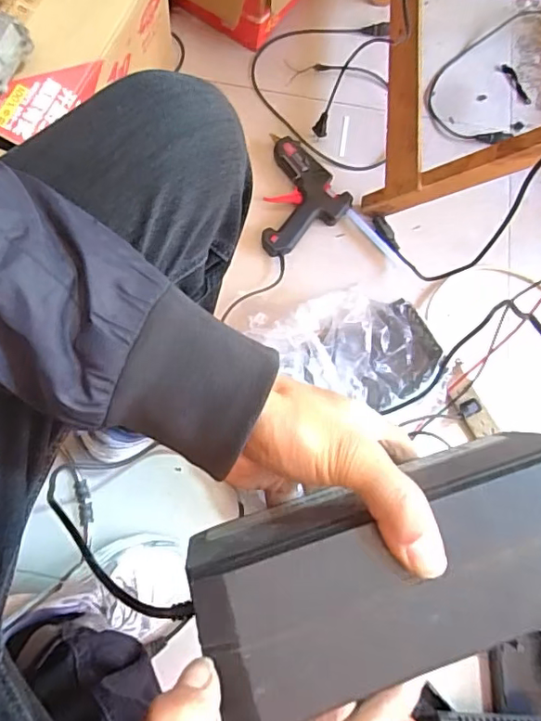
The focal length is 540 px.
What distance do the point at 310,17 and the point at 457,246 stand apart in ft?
1.653

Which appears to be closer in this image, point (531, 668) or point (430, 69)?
point (531, 668)

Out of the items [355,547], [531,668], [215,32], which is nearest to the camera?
[355,547]

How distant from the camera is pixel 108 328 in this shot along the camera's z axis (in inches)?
10.47

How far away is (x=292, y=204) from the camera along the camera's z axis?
0.843m

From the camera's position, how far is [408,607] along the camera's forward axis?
0.904ft

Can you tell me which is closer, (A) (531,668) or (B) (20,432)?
(B) (20,432)

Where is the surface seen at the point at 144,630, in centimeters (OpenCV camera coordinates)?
(-14.3, 29.2, 66.1)

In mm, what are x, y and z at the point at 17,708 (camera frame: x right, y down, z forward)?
(-143, 189, 335)

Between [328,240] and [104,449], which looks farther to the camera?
[328,240]

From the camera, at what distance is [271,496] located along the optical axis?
0.366m

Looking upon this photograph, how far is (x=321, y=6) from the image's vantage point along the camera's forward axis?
926 mm

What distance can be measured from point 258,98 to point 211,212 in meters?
0.649

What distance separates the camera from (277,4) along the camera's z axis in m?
0.807

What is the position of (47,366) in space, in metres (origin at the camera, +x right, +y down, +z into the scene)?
(-0.107, 0.001, 0.259)

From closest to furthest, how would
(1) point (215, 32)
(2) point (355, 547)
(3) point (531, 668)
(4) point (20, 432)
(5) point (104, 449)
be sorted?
(2) point (355, 547) → (4) point (20, 432) → (5) point (104, 449) → (3) point (531, 668) → (1) point (215, 32)

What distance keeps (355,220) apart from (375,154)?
15.3cm

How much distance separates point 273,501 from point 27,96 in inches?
19.05

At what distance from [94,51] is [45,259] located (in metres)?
0.448

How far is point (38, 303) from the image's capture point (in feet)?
0.833

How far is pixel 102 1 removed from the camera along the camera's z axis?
570 mm

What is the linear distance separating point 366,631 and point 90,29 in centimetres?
63.8

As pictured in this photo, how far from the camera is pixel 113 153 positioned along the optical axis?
301 millimetres
